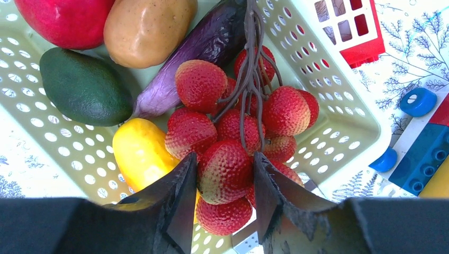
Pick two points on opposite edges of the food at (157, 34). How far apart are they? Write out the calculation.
True span ≈ 6.3 cm
Edge pixels: (104, 34), (186, 34)
Span in pixels = 186 − 104 = 82 px
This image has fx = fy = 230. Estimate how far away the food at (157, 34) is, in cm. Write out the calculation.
Depth = focal length × true span / span in pixels = 230 × 6.3 / 82 = 17.7 cm
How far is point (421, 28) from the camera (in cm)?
22.3
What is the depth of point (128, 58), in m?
0.181
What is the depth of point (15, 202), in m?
0.034
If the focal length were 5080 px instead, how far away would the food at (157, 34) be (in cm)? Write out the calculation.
Depth = focal length × true span / span in pixels = 5080 × 6.3 / 82 = 390.3 cm
